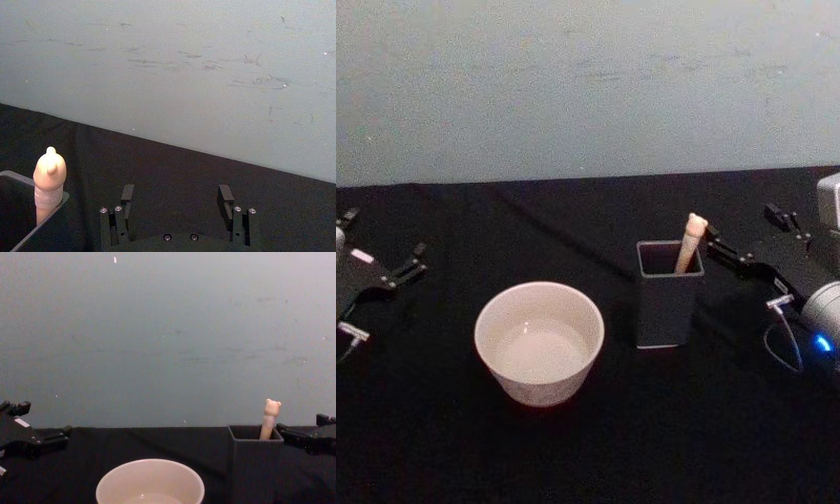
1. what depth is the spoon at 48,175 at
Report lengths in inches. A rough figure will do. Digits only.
5
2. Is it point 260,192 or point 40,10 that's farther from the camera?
point 40,10
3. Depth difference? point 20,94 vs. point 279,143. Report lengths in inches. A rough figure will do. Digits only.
6
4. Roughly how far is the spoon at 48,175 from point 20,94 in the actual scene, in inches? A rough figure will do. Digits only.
20
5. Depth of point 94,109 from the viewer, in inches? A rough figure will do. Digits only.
18
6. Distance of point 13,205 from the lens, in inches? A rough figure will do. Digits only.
6
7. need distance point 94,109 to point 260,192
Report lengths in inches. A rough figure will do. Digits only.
14
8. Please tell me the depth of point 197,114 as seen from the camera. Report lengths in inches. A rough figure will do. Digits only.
15
